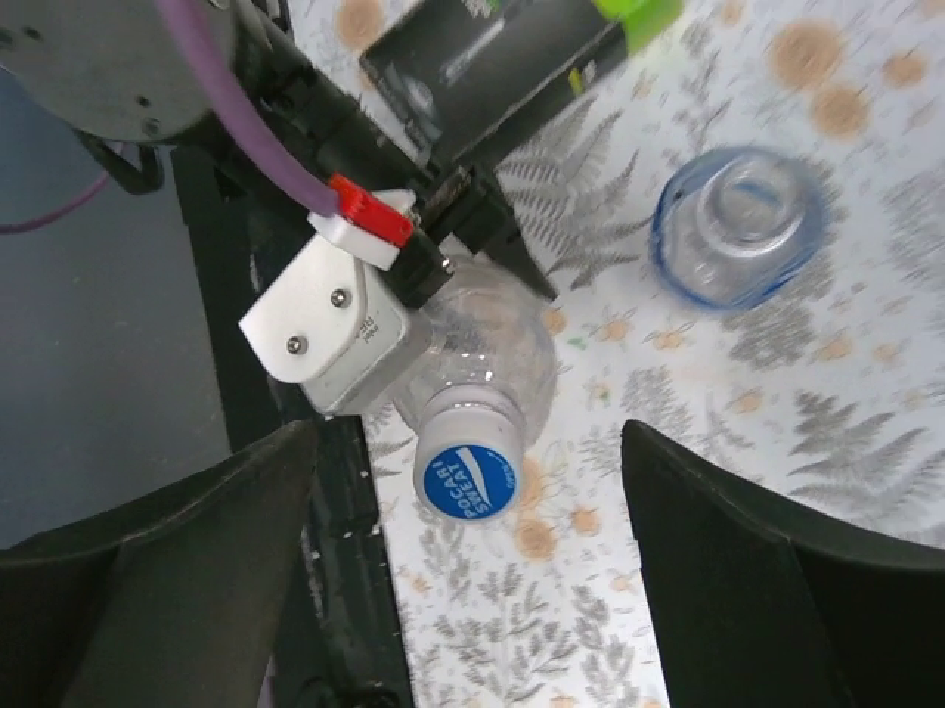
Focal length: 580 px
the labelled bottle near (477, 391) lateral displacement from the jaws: Right 0.1 inches
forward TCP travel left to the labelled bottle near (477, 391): 0.8 inches
